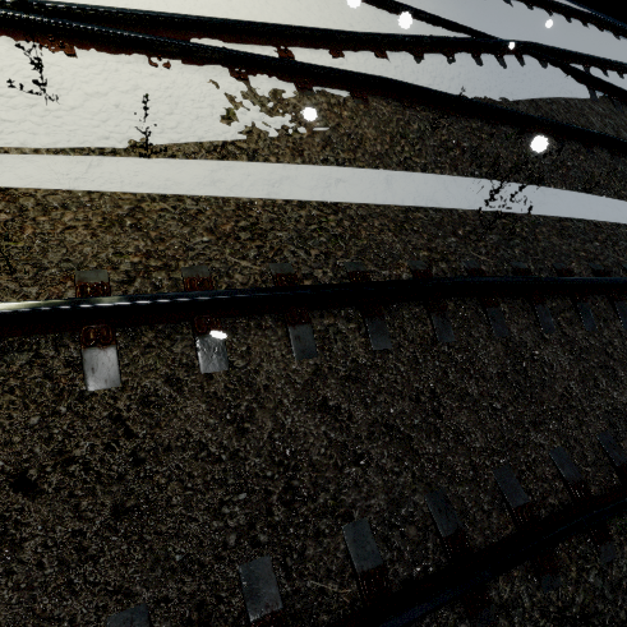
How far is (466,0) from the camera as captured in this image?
307 inches

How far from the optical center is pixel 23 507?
2.06 meters

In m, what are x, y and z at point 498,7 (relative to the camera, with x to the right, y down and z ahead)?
(3.82, -6.27, 8.36)

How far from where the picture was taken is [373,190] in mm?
4393

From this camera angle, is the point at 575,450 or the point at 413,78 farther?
the point at 413,78

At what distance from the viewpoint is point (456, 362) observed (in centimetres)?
343

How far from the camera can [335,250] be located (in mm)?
3609

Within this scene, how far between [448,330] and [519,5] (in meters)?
9.39

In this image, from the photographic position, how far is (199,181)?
3.64m

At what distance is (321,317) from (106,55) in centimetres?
297

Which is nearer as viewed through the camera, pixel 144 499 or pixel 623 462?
pixel 144 499

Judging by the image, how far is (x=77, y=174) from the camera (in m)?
3.27

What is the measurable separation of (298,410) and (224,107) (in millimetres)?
3024

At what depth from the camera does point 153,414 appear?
8.05 feet

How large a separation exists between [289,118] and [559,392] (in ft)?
12.5

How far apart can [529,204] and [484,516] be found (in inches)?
168

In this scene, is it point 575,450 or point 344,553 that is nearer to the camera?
point 344,553

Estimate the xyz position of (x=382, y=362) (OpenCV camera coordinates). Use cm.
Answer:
(55, 39, 317)

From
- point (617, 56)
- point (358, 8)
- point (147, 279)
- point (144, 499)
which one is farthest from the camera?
point (617, 56)

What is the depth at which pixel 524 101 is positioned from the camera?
6.74 m

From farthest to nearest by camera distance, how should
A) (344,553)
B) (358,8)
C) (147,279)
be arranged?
(358,8)
(147,279)
(344,553)

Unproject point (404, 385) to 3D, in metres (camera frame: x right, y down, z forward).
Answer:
(0.72, 0.56, 3.14)

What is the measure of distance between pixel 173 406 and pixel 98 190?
183cm
